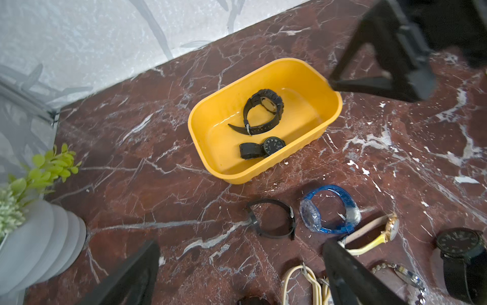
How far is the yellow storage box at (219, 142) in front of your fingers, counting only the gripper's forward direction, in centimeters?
25.2

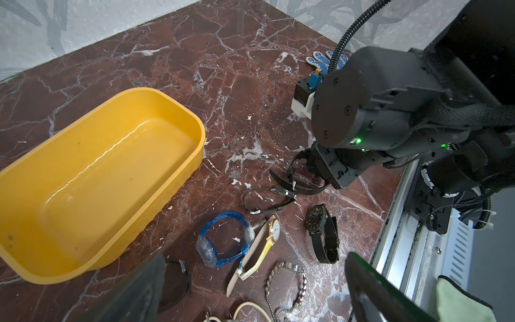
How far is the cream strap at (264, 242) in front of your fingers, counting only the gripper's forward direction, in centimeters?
13.1

